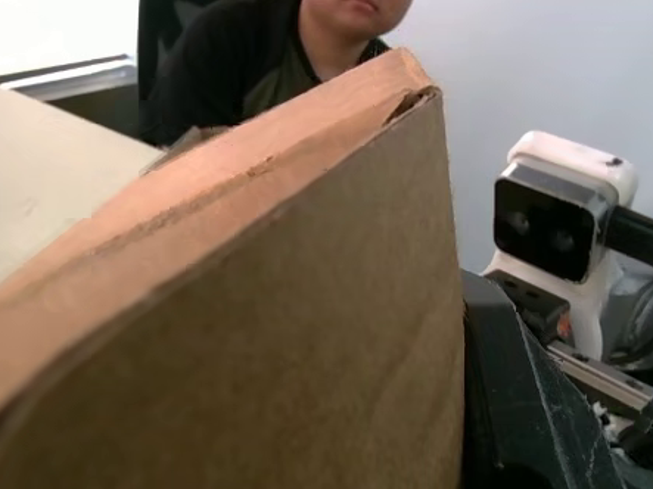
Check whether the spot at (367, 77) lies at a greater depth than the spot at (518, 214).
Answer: No.
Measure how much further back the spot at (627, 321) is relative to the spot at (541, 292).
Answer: 2.8 inches.
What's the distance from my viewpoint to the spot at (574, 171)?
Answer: 7.8 inches.
